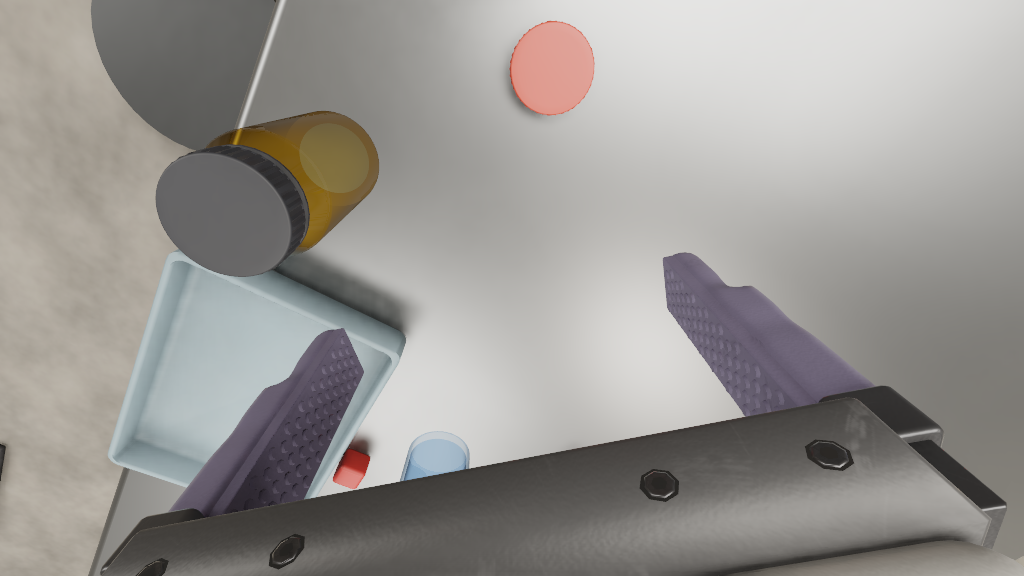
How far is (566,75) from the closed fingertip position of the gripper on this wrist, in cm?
19.8

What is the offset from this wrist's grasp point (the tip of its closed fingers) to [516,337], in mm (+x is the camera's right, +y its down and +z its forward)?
(6, 34, 235)

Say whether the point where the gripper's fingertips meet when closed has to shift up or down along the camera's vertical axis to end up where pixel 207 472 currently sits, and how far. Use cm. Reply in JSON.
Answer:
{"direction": "down", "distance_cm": 3.1}

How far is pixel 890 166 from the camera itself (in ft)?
1.08

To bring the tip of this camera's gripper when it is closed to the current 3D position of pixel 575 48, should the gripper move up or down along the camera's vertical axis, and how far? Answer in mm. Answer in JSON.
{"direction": "up", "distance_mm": 160}

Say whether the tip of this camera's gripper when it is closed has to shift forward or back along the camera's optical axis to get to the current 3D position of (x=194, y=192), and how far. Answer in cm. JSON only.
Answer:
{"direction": "forward", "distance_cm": 3.0}

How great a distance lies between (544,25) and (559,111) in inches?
1.98

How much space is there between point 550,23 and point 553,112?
0.05 meters

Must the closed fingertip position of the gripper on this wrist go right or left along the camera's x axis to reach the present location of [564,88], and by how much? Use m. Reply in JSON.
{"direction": "right", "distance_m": 0.037}

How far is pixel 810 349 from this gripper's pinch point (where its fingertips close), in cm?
9.0

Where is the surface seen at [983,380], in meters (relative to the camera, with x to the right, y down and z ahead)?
(0.457, 0.090, 0.424)

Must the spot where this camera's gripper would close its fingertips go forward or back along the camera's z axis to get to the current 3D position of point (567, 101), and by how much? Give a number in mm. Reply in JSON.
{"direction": "forward", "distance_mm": 135}

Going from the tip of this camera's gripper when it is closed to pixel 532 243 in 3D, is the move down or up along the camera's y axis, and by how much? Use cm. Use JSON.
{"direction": "up", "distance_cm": 4.6}

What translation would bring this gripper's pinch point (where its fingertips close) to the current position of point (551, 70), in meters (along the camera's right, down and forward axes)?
(0.028, -0.149, 0.126)

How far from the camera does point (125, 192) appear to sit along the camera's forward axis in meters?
1.17

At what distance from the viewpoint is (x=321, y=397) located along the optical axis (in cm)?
12.8

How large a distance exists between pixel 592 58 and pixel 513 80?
0.169ft

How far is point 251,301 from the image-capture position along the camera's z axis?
0.36 metres

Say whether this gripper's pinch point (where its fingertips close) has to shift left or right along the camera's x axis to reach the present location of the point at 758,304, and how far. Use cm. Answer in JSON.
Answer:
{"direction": "right", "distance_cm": 6.2}

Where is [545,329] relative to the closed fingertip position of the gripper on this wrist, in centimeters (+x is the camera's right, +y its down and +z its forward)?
(3.2, 2.6, 23.2)
